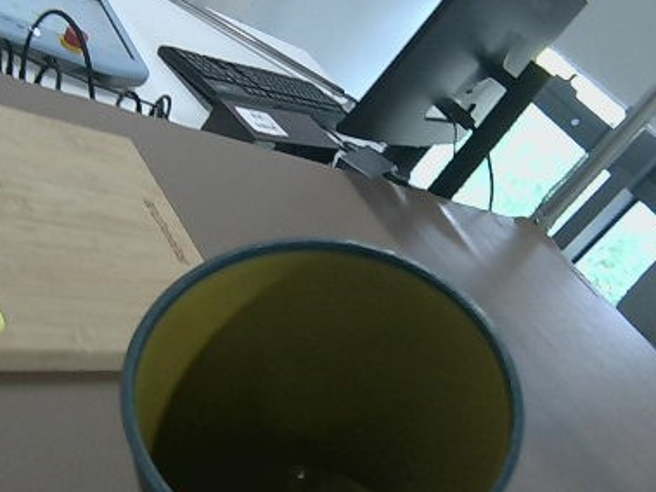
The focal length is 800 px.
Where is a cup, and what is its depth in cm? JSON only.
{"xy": [322, 401], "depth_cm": 20.7}
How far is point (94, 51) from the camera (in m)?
1.027
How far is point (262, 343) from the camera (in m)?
0.195
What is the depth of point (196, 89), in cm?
121.7
